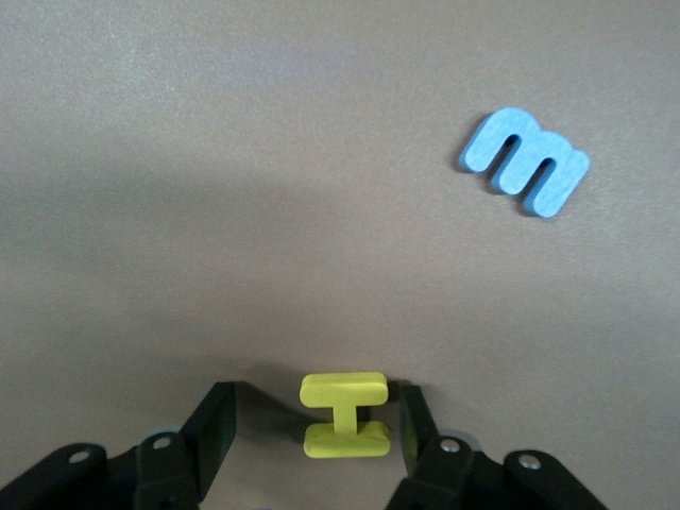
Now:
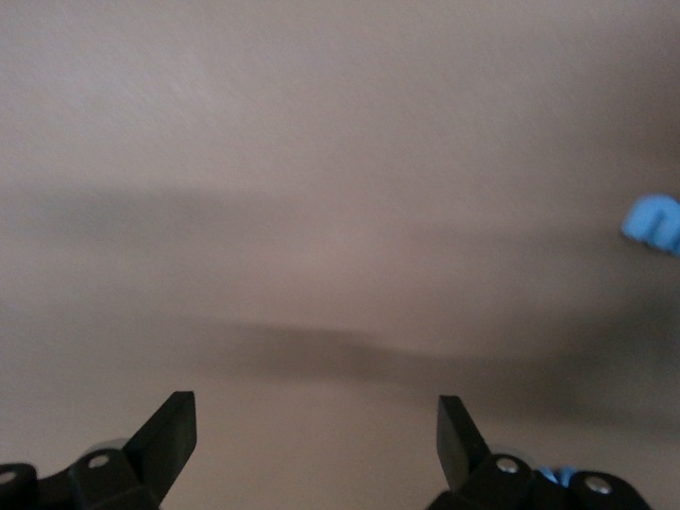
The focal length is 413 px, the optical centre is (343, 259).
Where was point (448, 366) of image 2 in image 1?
[174, 332]
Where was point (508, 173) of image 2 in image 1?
[295, 29]
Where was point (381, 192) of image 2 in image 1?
[92, 20]
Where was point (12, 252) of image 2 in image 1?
out of view
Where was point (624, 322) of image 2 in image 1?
[446, 309]
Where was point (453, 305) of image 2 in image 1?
[188, 233]
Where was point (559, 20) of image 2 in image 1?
out of view
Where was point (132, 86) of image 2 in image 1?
out of view
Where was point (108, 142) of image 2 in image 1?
out of view
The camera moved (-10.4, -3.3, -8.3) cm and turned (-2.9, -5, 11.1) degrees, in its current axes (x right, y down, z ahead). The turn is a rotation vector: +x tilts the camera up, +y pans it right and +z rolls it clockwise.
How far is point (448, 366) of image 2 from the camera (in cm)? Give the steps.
Match in image 1: (174, 332)
Lens distortion: small
Without the rotation = (174, 332) rotated by (2.9, 5, -11.1) degrees = (230, 335)
Parallax in x = 230 − 448 = -218 px
Pixels from centre = 230 − 343 = -113 px
Depth = (focal length × move right − pixels from centre × move ahead) ÷ parallax = (413 × (-10.4) − (-113) × (-8.3)) ÷ (-218) = (-4295.2 − 937.9) ÷ (-218) = -5233.1 ÷ (-218) = 24.0 cm
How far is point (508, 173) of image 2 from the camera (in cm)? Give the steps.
Match in image 1: (295, 29)
Lens distortion: small
Without the rotation = (295, 29) rotated by (2.9, 5, -11.1) degrees = (284, 14)
Parallax in x = 284 − 508 = -224 px
Pixels from centre = 284 − 343 = -59 px
Depth = (focal length × move right − pixels from centre × move ahead) ÷ parallax = (413 × (-10.4) − (-59) × (-8.3)) ÷ (-224) = (-4295.2 − 489.7) ÷ (-224) = -4784.9 ÷ (-224) = 21.4 cm
